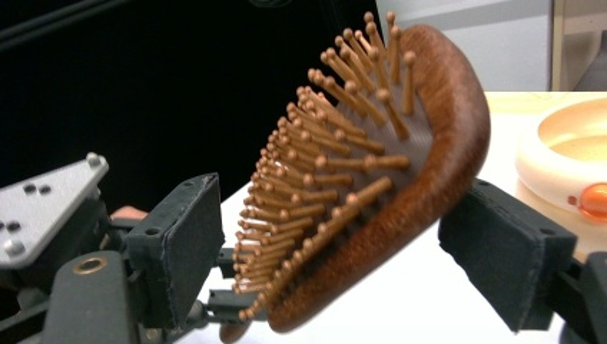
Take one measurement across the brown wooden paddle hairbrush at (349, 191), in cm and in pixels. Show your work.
True size ≈ 10.5 cm
Opposite edges: (269, 322), (445, 38)
Size in the image = √((445 - 269)² + (322 - 38)²) = 334 px
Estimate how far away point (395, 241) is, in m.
0.077
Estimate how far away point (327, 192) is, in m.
0.093
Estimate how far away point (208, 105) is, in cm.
129.7
